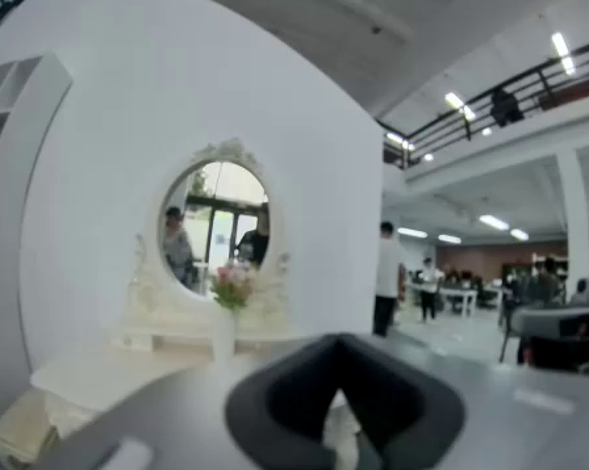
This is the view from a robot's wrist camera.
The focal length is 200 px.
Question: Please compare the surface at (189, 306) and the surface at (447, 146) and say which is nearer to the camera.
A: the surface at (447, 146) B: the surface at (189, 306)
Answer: B

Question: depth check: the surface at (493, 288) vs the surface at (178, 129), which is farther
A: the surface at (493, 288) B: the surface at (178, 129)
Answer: A

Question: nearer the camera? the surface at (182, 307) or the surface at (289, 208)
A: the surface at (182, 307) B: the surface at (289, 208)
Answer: A

